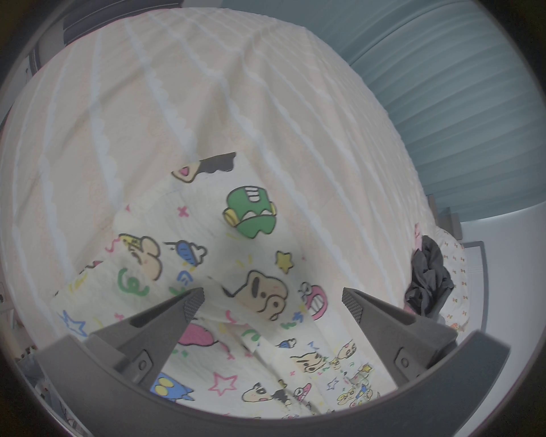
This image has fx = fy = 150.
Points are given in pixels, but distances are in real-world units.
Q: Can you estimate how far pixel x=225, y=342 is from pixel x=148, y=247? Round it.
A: The 3D distance between pixel x=148, y=247 and pixel x=225, y=342 comes to 0.08 m.
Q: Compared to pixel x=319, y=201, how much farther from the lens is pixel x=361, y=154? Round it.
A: Seen from the camera, pixel x=361, y=154 lies further off than pixel x=319, y=201 by about 0.09 m.
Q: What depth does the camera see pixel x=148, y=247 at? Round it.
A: Looking through the camera, pixel x=148, y=247 is about 0.07 m away.
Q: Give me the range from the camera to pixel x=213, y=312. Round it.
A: Pixel x=213, y=312 is at a depth of 0.08 m.
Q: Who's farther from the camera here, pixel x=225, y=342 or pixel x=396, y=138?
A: Comparing pixel x=396, y=138 and pixel x=225, y=342, the more distant object is pixel x=396, y=138.
